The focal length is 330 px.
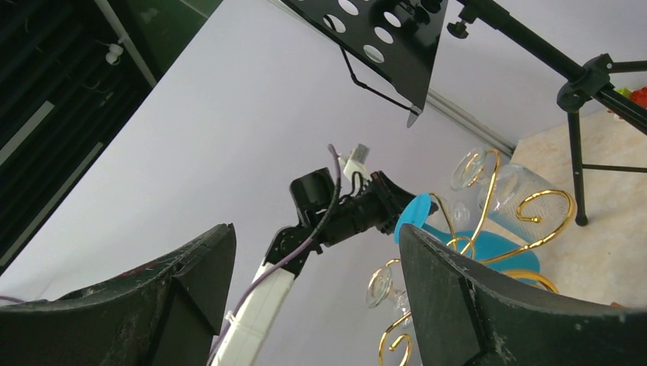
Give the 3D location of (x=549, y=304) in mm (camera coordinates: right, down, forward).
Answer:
(45, 24, 64)

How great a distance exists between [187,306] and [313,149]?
2.645 ft

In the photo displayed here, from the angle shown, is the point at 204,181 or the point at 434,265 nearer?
the point at 434,265

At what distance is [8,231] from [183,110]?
8.022ft

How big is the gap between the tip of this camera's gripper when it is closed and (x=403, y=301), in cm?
29.5

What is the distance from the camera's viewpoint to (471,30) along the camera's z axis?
72.3 centimetres

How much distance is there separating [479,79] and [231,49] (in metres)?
0.657

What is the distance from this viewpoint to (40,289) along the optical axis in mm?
720

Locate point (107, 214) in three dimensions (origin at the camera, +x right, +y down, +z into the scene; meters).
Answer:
(-0.510, 0.069, 0.770)

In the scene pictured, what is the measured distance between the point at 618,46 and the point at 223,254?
2.607 ft

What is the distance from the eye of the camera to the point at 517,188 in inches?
13.21

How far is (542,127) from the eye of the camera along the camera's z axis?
0.862 meters

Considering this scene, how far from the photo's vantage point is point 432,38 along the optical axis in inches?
14.72

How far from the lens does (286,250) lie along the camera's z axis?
492mm

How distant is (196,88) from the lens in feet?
2.813

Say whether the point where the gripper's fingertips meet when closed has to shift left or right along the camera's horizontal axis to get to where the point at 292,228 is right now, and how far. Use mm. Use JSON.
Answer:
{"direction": "left", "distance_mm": 44}

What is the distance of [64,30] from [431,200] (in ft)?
8.034

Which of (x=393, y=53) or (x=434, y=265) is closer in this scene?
(x=434, y=265)

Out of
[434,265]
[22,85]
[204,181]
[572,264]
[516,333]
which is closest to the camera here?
[516,333]

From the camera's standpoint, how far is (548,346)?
0.052 meters

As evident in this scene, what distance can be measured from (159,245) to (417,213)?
63.6cm

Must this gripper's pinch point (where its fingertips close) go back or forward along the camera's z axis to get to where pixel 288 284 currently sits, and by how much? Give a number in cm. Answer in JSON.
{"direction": "forward", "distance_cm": 34.4}

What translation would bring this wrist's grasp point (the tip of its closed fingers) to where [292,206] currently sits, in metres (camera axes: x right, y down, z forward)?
(-0.077, 0.034, 0.706)

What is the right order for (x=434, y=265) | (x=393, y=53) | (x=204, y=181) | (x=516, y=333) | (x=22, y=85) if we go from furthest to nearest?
(x=22, y=85)
(x=204, y=181)
(x=393, y=53)
(x=434, y=265)
(x=516, y=333)

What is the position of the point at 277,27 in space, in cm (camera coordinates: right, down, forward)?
(-13.1, -44.4, 92.5)

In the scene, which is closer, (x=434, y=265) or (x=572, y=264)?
(x=434, y=265)

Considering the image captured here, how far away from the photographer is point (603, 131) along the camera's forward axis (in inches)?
26.90
